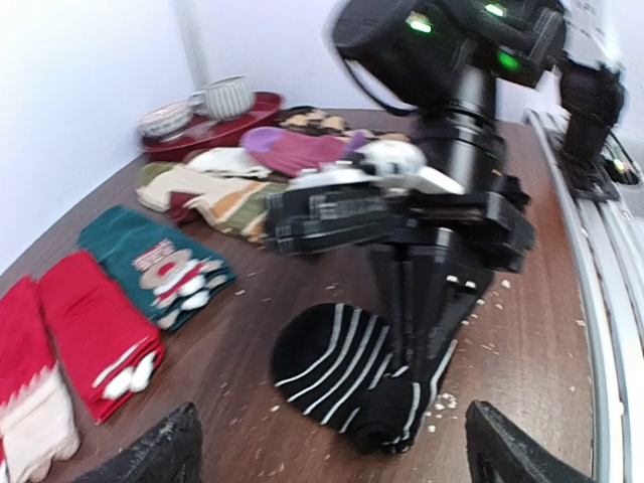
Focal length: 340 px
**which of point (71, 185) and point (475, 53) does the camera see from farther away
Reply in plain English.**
Of the two, point (71, 185) and point (475, 53), the farther is point (71, 185).

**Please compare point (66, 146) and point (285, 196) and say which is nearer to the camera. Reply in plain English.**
Looking at point (66, 146) and point (285, 196), the camera sits closer to point (285, 196).

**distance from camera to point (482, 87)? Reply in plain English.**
Point (482, 87) lies at roughly 0.175 meters from the camera.

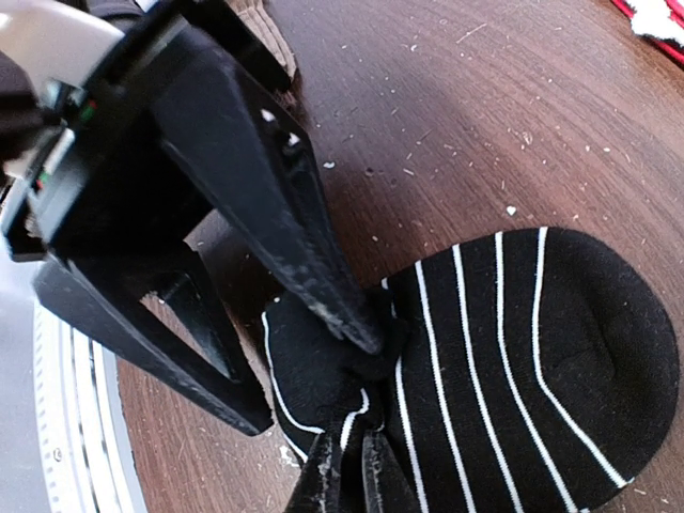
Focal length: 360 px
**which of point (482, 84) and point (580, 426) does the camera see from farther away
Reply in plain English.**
Of the two, point (482, 84) and point (580, 426), the farther is point (482, 84).

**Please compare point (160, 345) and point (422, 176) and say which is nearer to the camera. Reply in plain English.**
Looking at point (160, 345) and point (422, 176), the camera sits closer to point (160, 345).

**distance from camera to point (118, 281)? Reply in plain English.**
Point (118, 281) lies at roughly 0.087 meters from the camera.

